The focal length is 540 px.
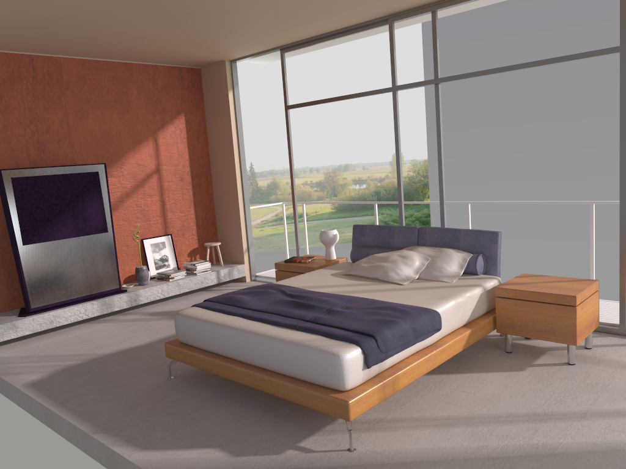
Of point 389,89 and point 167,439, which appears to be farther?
point 389,89

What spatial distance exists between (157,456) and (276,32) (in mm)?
4629

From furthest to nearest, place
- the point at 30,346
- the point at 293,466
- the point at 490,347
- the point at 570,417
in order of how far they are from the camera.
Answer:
the point at 30,346 → the point at 490,347 → the point at 570,417 → the point at 293,466

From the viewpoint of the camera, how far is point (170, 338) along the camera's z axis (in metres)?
5.56

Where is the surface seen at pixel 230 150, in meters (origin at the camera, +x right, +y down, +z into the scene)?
(-1.17, -1.20, 7.73)

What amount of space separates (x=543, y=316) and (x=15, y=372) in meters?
4.59

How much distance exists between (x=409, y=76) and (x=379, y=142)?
3291 millimetres

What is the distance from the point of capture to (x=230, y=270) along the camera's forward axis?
7.71m

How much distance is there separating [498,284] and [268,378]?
225 centimetres

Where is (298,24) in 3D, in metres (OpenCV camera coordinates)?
(-0.15, -2.27, 5.83)

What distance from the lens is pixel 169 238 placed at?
761cm

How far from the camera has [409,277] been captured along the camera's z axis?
482cm

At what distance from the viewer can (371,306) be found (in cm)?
403

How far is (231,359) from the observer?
13.0ft

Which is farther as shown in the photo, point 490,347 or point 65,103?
point 65,103

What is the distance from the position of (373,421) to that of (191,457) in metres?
1.16

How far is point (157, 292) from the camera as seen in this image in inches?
271

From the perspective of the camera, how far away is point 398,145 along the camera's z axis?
19.4ft

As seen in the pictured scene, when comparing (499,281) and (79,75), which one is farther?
(79,75)

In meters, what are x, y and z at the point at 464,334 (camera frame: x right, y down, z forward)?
(1.16, 0.77, 4.14)

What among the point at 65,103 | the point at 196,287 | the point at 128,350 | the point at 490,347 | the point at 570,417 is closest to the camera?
the point at 570,417

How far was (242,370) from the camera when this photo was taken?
149 inches

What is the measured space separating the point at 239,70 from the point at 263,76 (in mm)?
1065
